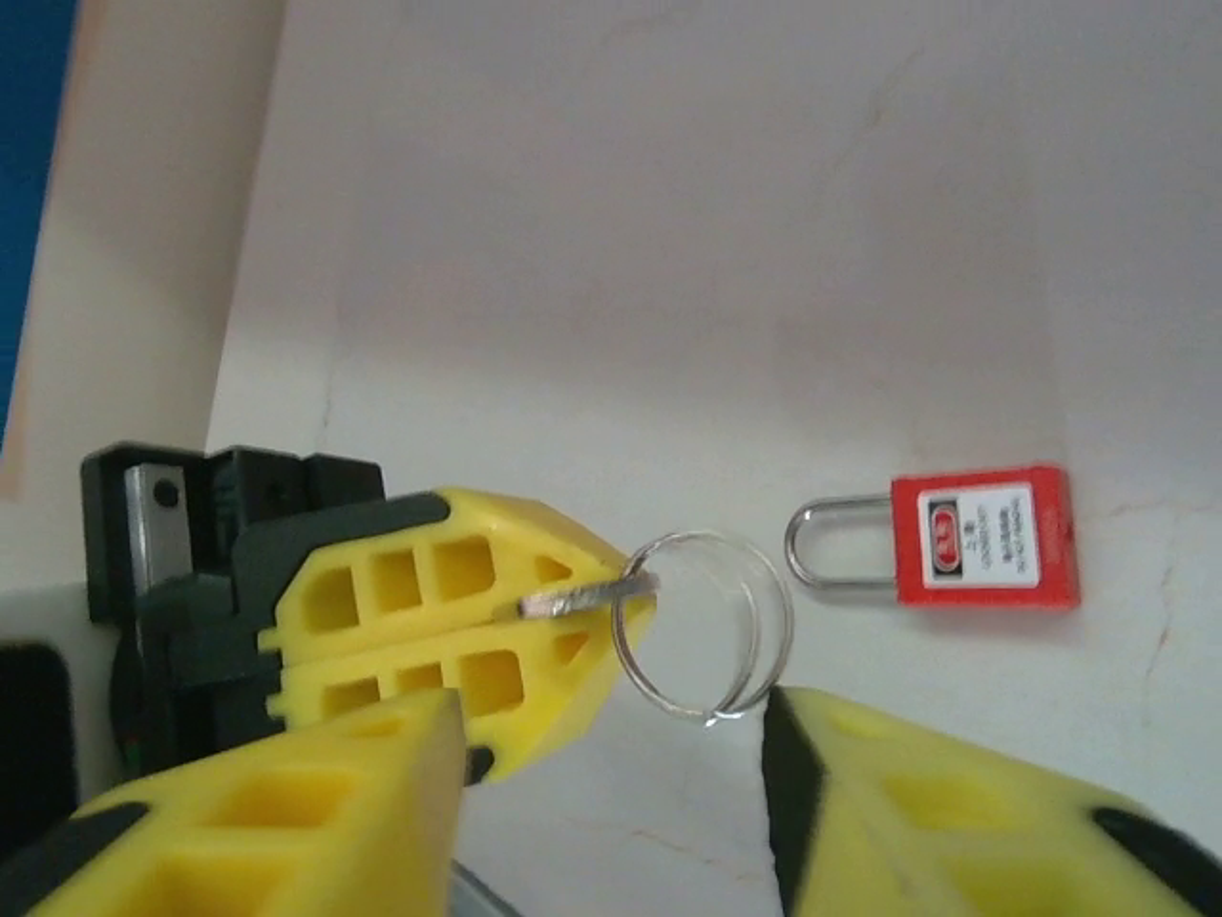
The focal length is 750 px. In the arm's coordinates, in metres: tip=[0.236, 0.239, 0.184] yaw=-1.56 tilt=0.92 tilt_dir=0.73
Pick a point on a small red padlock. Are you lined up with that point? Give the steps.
Small red padlock: pixel (982, 535)
Where the gripper would land if lowered vertically: (993, 649)
Gap right in the image ≈ 0.005 m
Gap up in the image ≈ 0.032 m
Image right, in the arm's axes = (cos(yaw), sin(yaw)) = (cos(-1.56), sin(-1.56)) = (0.011, -1.000)
Image up, in the arm's axes = (-sin(yaw), cos(yaw)) = (1.000, 0.011)
Move = gap right × image right + gap up × image up = 0.005 × (0.011, -1.000) + 0.032 × (1.000, 0.011) = (0.032, -0.005) m
Goal = tip + move = (0.236, 0.239) + (0.032, -0.005) = (0.268, 0.234) m
Length of the move = √(0.032² + (-0.005)²) = 0.032 m
Lined up (within 0.02 m)? 0.032 ≥ 0.02, so no
